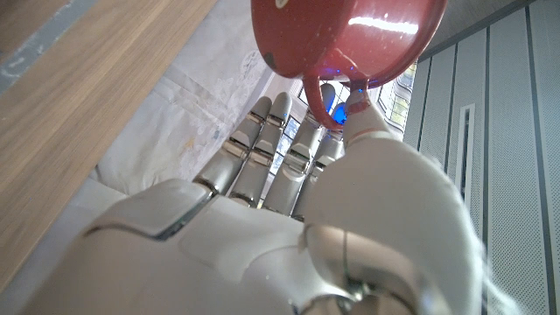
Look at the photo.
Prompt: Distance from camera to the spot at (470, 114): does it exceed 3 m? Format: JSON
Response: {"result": false}

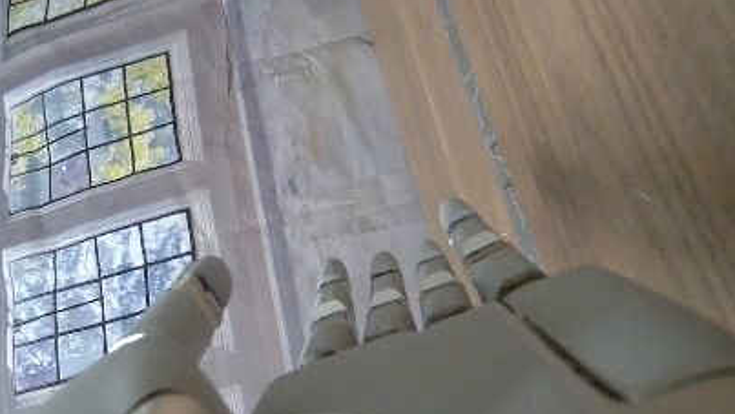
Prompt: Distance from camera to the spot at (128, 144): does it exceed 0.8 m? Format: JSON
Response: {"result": false}

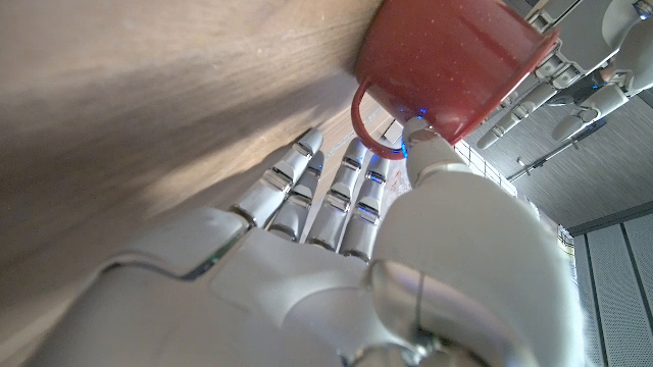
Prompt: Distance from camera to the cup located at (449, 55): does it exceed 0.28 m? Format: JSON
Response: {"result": false}

